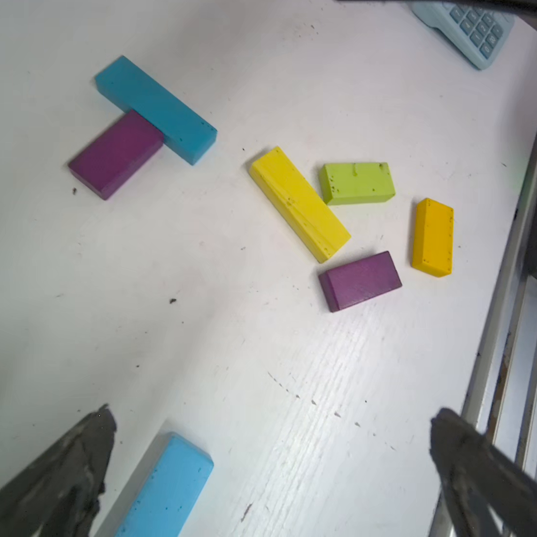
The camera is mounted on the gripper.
the light blue block seen at (129, 87), width
Tell me briefly. Just about 2.7 centimetres.
How wide does the yellow block seen at (291, 192) measure? Tell me briefly. The yellow block seen at (291, 192): about 3.2 centimetres.
What's the end-to-end length of the light blue block seen at (129, 87)? Tell me briefly. Around 9.3 centimetres, longest side.
Actual length of the purple block seen at (129, 142), please. Answer in a sentence. That's around 6.0 centimetres.
Measure the yellow block seen at (291, 192) for me, longest side. Answer in a sentence. It comes to about 8.9 centimetres.
